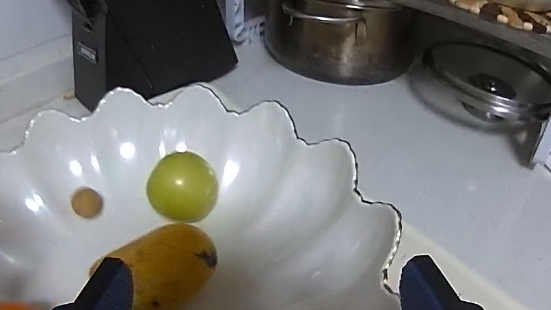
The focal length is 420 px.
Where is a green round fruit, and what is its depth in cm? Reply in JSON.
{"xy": [183, 187], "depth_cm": 26.6}
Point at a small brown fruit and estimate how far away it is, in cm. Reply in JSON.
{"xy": [87, 204], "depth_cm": 28.8}
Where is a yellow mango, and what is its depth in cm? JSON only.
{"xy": [169, 272], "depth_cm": 21.9}
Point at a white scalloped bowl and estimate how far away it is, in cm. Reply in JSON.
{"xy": [315, 197], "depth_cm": 27.0}
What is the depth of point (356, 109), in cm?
43.7
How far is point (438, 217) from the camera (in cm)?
31.4
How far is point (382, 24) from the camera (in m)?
0.422
